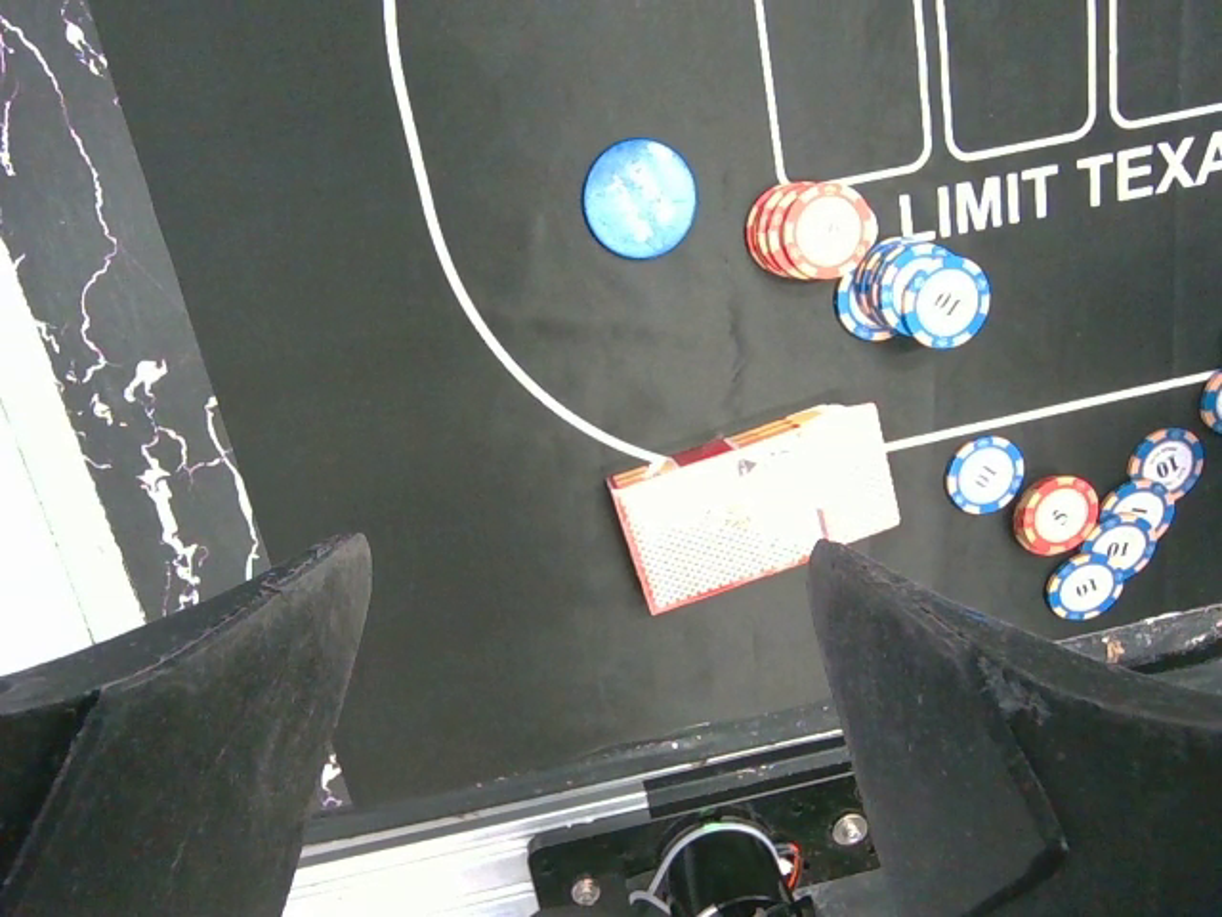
From the image, the width of the blue round disc is estimated at 50 mm.
The estimated width of the red-backed card deck is 68 mm.
The overall length of the red-backed card deck works out to 127 mm.
